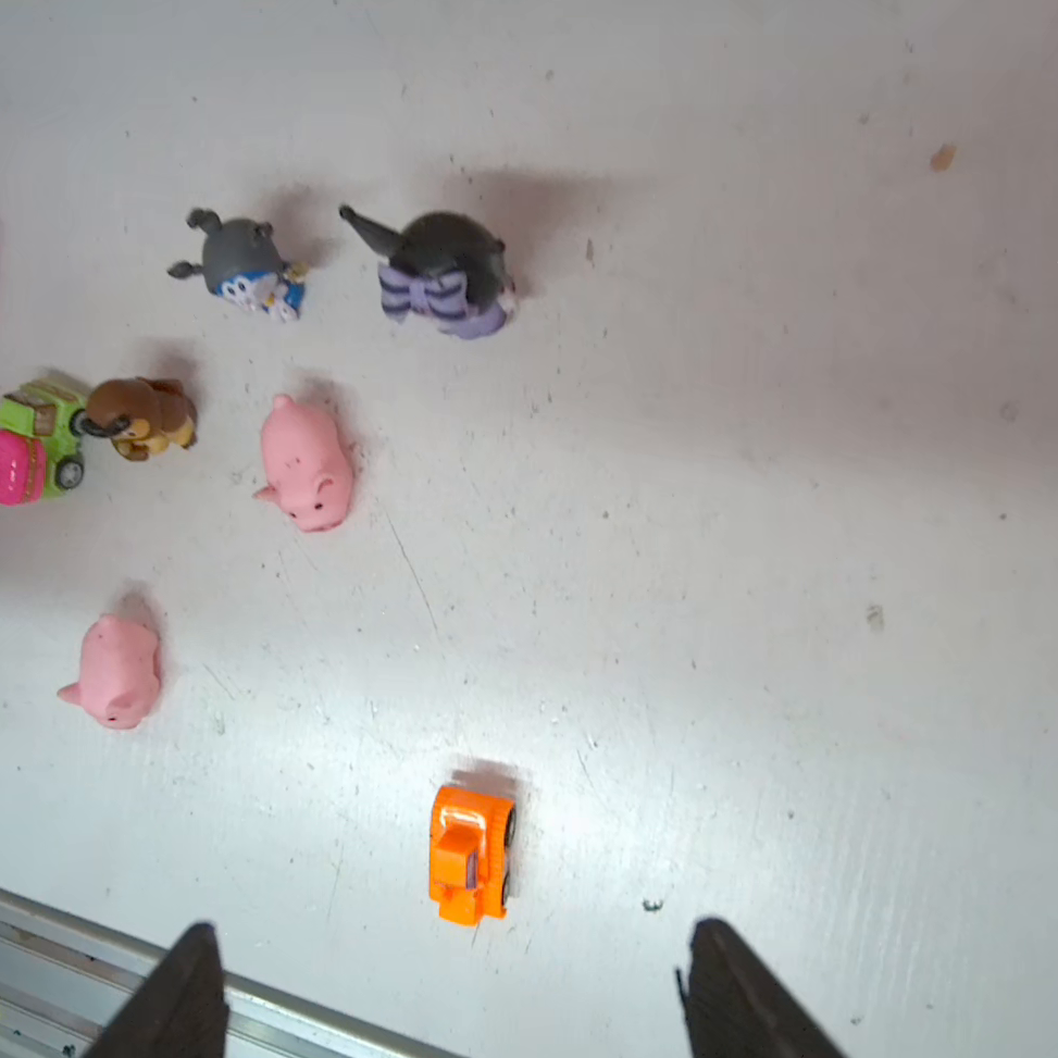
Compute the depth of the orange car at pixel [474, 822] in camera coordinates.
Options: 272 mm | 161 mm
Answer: 272 mm
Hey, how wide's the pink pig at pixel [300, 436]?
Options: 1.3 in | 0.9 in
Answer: 1.3 in
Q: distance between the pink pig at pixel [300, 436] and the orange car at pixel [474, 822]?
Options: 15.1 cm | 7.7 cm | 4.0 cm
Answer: 15.1 cm
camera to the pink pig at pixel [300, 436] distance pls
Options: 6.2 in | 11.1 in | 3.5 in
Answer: 11.1 in
